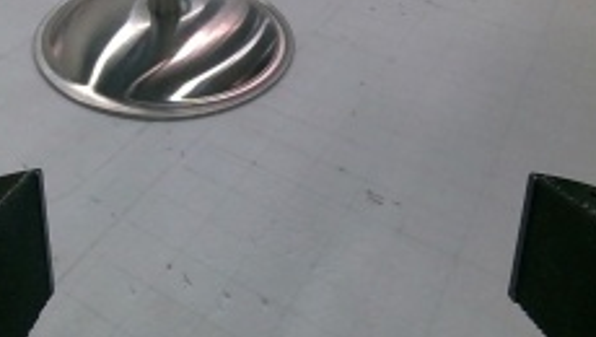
Is it more than 14 cm from the camera to the surface at (x=247, y=130)? (yes/no)
Yes.
How distant is the surface at (x=237, y=270) from the surface at (x=519, y=94), in cm? Just the number.
20.0
Checking: how far is the surface at (x=364, y=317) from my camera right now, in cm? Just the number.
21.2
Which one's nearer, the surface at (x=483, y=76) or the surface at (x=462, y=317)?
surface at (x=462, y=317)
For this image, is the camera closer to the surface at (x=519, y=94) or not, when compared with the surface at (x=314, y=242)? (yes/no)
No.
